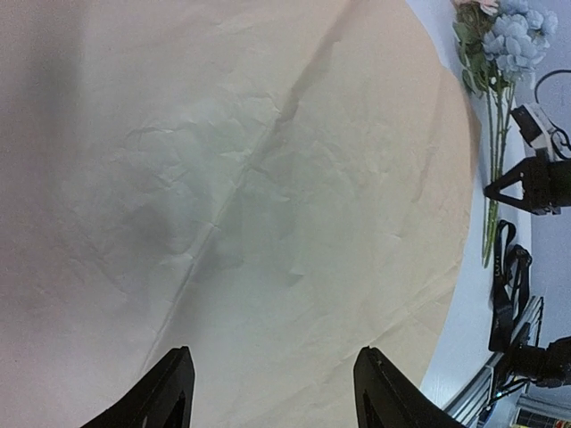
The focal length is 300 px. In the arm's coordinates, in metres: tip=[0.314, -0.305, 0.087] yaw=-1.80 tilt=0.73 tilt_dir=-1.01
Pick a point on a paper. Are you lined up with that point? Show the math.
Paper: pixel (254, 165)
Spot straight below the gripper: (201, 304)
Gap right in the image ≈ 0.034 m
Gap up in the image ≈ 0.083 m
Image right, in the arm's axes = (cos(yaw), sin(yaw)) = (cos(-1.80), sin(-1.80)) = (-0.227, -0.974)
Image up, in the arm's axes = (-sin(yaw), cos(yaw)) = (0.974, -0.227)
Move = gap right × image right + gap up × image up = 0.034 × (-0.227, -0.974) + 0.083 × (0.974, -0.227) = (0.073, -0.052) m
New position = tip + move = (0.314, -0.305) + (0.073, -0.052) = (0.387, -0.357) m
Distance to move = √(0.073² + (-0.052)²) = 0.090 m
Lined up (within 0.02 m)? 0.090 ≥ 0.02, so no
